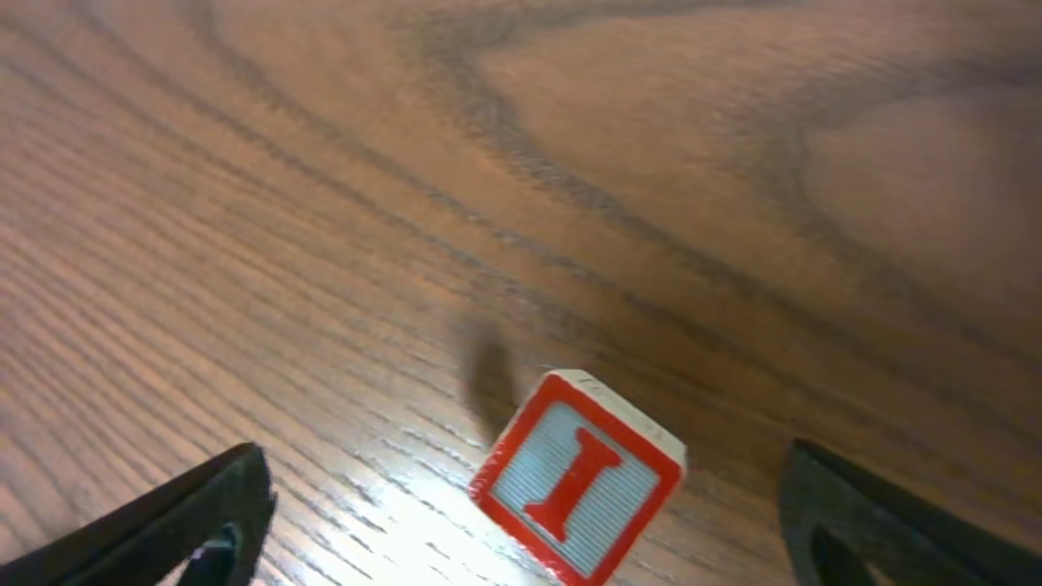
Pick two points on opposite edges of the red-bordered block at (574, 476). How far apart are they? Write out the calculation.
True size ≈ 2.8 cm
Opposite edges: (508, 427), (644, 528)
Size in the image = √((644 - 508)² + (528 - 427)²) = 169 px
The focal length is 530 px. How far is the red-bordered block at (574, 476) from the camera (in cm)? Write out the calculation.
Depth = focal length · true size / size in the image = 530 · 2.8 / 169 = 8.8 cm
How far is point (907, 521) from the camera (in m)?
0.066
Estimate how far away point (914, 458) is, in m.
0.104
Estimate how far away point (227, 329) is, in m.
0.157
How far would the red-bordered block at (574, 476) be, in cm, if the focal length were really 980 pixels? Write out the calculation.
Depth = focal length · true size / size in the image = 980 · 2.8 / 169 = 16.2 cm
